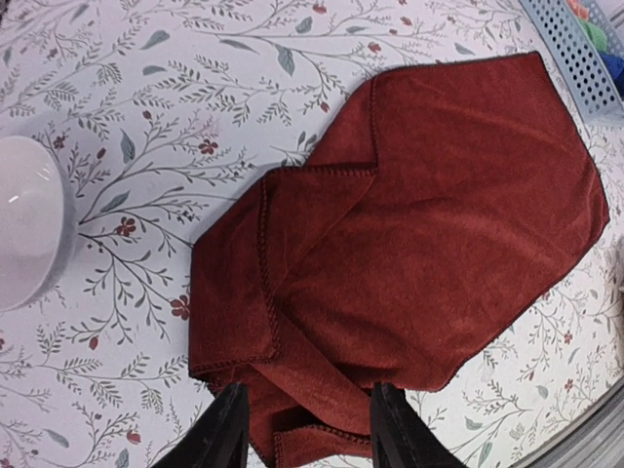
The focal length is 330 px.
How much distance separates the camera from point 317,310? In m, please. Format: JSON
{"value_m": 0.245}
How much distance separates the camera from point 409,180? In m, please. Format: JSON
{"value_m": 0.283}
How much distance separates the camera from point 487,375? In m, please. Format: JSON
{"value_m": 0.268}
